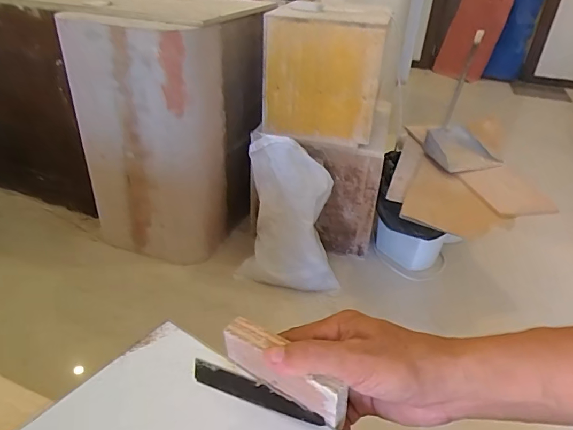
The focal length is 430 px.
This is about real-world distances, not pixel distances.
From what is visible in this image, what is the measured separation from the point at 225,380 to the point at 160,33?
1.117 meters

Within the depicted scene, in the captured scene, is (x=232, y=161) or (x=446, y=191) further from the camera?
(x=232, y=161)

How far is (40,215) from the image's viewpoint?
1737 millimetres

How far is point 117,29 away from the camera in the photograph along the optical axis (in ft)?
3.752

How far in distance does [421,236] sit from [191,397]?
1384mm

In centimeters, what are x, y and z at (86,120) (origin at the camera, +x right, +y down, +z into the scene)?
(-59.7, -28.4, 127.5)

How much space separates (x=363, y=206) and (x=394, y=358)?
135.9 centimetres

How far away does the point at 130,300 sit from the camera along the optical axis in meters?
1.426

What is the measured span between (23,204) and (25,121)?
0.353m

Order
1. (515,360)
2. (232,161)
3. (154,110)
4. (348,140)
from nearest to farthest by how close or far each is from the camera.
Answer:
1. (515,360)
2. (154,110)
3. (348,140)
4. (232,161)

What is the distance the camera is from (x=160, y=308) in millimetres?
1459

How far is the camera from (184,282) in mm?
1538

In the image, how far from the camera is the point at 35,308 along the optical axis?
1.400 meters

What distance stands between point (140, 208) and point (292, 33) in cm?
79.0

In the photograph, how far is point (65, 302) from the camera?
142.9cm

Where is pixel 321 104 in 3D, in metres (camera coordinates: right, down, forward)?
(0.121, -0.383, 1.471)

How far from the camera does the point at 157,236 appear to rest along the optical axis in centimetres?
159.9

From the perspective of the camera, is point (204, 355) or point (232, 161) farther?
point (232, 161)

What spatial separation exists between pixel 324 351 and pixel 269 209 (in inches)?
46.36

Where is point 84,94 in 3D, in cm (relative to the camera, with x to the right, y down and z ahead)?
(-58.5, -34.8, 123.6)

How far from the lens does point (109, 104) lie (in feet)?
4.170

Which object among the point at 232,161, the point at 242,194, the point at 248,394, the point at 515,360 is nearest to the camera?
the point at 515,360

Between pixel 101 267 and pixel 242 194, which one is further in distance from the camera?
pixel 242 194
